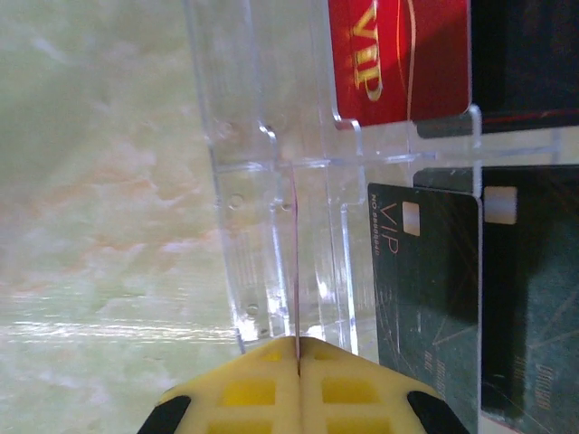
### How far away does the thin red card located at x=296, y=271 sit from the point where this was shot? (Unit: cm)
19.3

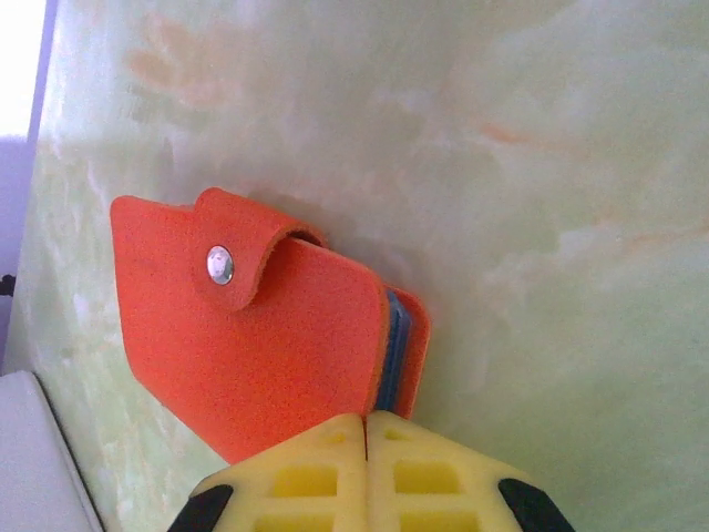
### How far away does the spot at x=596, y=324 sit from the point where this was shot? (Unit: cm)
7.3

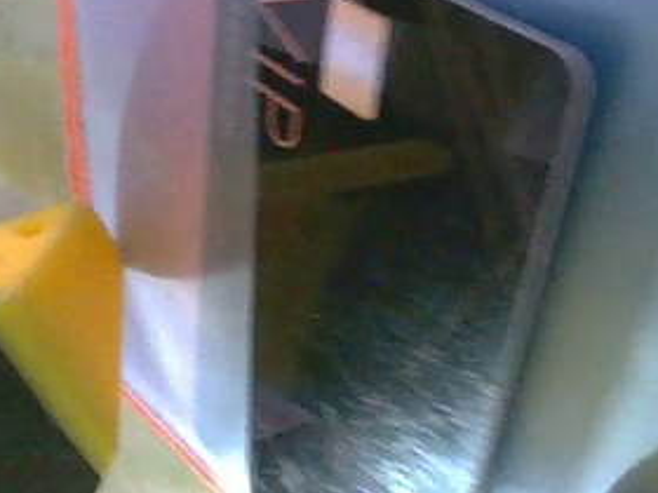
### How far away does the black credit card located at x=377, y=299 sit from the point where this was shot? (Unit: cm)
10.8

